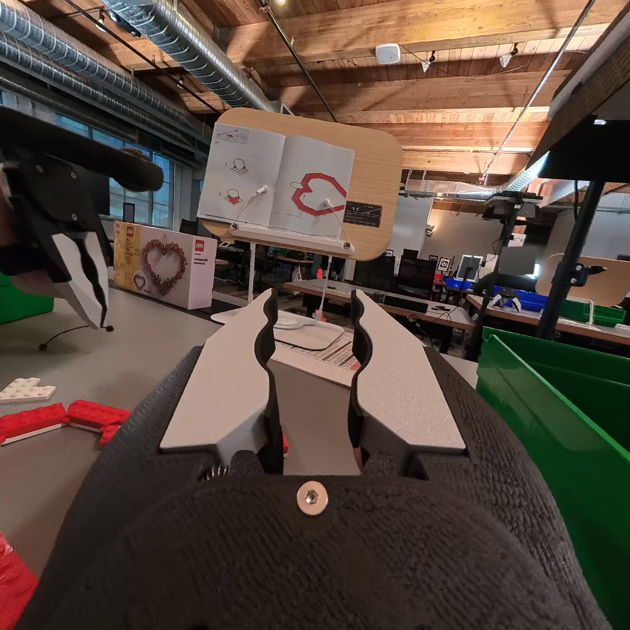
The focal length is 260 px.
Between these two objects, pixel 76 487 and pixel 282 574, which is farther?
pixel 76 487

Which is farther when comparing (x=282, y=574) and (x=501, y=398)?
(x=501, y=398)

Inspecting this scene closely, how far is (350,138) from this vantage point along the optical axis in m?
0.47

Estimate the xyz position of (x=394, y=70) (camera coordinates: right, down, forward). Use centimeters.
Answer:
(108.2, -334.5, 360.9)

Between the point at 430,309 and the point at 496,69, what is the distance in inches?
147.18

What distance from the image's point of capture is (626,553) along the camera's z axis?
0.320ft

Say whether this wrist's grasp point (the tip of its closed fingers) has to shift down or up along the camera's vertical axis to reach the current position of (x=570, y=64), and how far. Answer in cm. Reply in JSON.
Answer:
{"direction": "up", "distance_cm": 288.6}

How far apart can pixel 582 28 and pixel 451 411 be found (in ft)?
12.84

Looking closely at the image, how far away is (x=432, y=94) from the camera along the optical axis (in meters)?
3.67

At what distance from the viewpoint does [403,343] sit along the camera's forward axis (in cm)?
9.5

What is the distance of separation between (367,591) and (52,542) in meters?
0.18

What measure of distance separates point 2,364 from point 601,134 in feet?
2.52

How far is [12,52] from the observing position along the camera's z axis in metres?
3.46

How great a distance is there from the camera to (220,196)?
1.509ft

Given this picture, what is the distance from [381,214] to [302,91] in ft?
17.00

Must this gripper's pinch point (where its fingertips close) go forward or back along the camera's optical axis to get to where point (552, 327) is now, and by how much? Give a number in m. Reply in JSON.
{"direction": "forward", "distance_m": 0.289}

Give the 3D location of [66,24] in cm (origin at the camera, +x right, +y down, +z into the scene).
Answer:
(-339.1, -396.5, 360.6)

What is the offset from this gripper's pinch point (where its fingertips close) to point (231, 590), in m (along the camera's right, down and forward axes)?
(-0.012, 0.055, -0.113)

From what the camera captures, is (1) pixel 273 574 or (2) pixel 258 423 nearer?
(1) pixel 273 574

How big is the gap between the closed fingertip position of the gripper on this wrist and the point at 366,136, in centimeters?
45.2

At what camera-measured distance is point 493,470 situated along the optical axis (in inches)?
2.28

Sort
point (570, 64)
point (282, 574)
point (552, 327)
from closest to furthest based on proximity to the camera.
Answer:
point (282, 574) → point (552, 327) → point (570, 64)

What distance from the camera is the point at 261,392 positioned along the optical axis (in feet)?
0.25

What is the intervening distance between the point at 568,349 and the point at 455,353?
2.72 meters

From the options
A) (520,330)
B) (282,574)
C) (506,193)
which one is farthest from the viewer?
(520,330)

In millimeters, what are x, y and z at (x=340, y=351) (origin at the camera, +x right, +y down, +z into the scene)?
(41, 59, 432)

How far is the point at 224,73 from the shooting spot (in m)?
2.96
